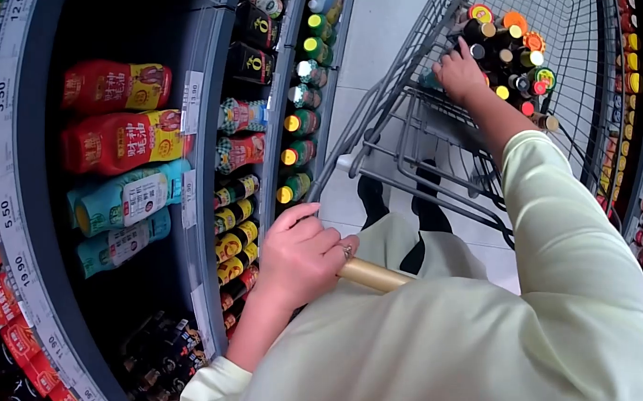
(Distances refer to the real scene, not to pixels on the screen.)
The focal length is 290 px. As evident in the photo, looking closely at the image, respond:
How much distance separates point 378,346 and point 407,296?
0.178 ft

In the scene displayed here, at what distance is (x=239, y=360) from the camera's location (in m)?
0.295

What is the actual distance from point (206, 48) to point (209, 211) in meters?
0.281

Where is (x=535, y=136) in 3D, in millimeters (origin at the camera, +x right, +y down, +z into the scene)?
(232, -72, 248)

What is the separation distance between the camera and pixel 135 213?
1.160 feet

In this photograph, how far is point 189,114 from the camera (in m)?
0.409

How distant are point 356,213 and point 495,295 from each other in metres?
1.076

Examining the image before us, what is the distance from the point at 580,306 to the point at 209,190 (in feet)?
1.695

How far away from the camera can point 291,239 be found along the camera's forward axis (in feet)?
0.936

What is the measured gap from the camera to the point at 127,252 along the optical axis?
0.406m

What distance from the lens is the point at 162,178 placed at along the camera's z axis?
397mm

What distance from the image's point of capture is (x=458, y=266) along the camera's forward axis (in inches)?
18.06

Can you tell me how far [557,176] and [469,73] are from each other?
28.6 centimetres

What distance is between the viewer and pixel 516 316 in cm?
15.8

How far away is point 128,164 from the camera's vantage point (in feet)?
1.058

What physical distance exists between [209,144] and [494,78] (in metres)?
0.608

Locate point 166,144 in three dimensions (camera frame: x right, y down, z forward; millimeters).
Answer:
(-238, -83, 389)

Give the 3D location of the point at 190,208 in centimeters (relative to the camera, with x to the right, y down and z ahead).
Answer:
(-23.2, 1.4, 47.2)
